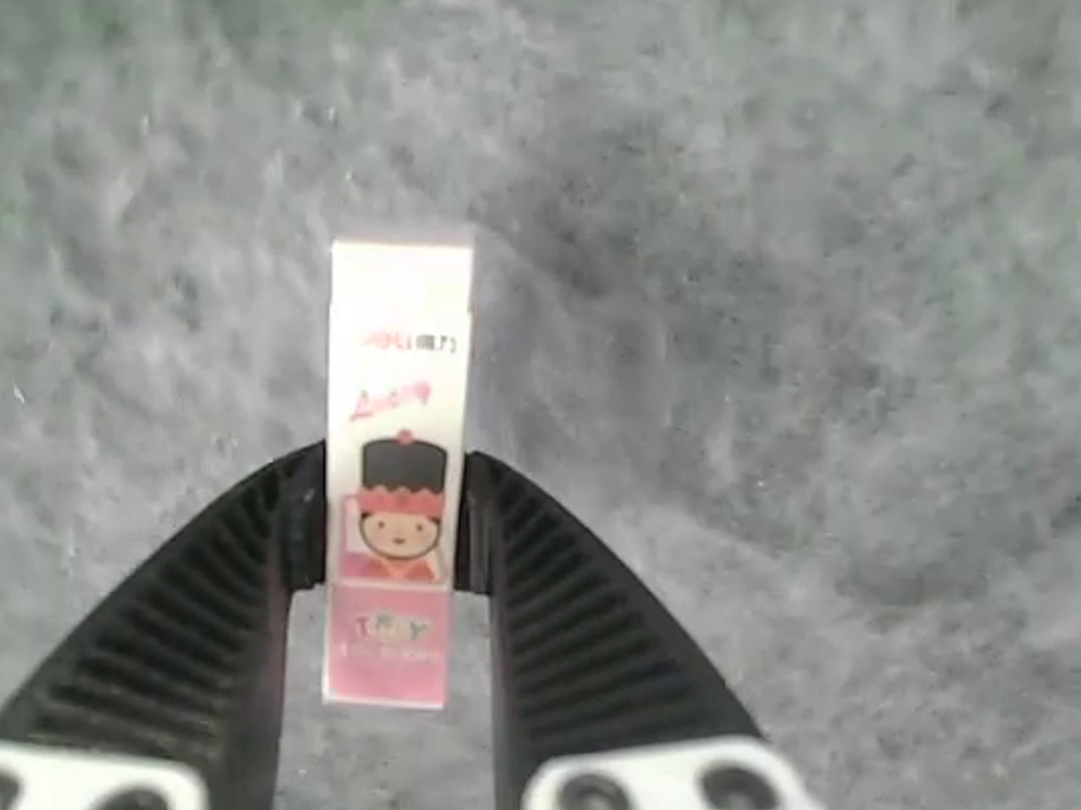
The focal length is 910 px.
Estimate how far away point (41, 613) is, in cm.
18.3
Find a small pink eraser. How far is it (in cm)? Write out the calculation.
Position in the image: (401, 293)
Opposite edges: (327, 472), (459, 476)
Apparent size = sqrt((459 - 327)^2 + (476 - 472)^2) = 132 px
Physical size ≈ 1.7 cm
Depth = focal length * physical size / apparent size = 910 * 1.7 / 132 = 11.7 cm
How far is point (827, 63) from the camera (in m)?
0.154
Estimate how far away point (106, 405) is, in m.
0.170
